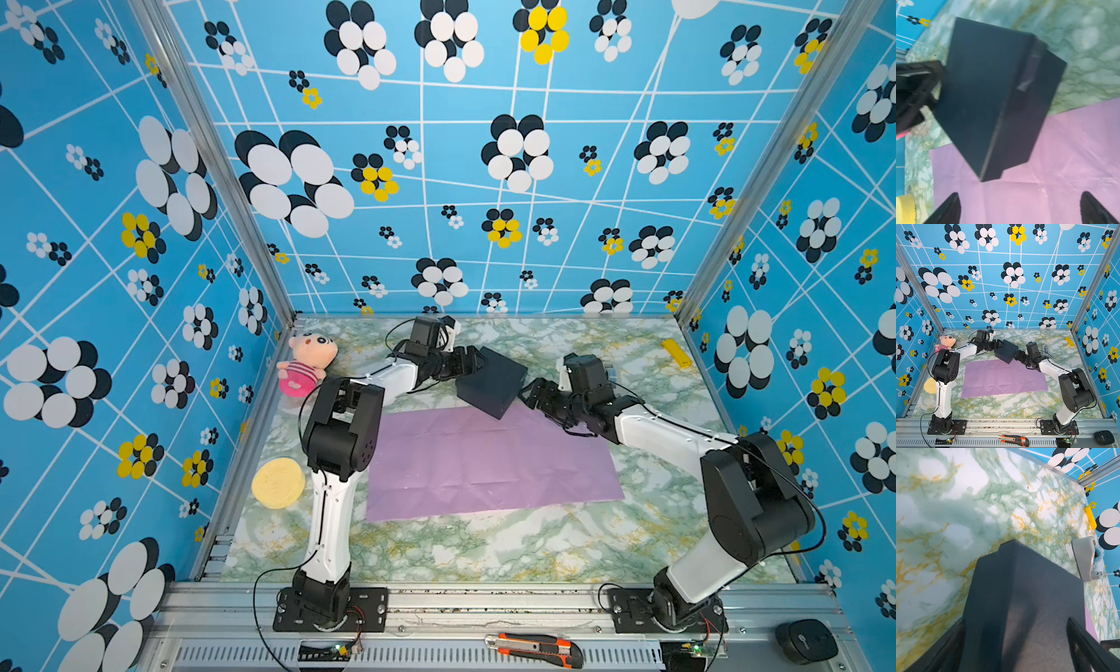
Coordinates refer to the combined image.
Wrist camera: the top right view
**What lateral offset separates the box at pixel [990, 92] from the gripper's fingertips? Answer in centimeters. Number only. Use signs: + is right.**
-2.5

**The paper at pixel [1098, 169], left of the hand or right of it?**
right

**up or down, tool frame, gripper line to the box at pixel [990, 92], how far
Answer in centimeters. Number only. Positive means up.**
+3.9

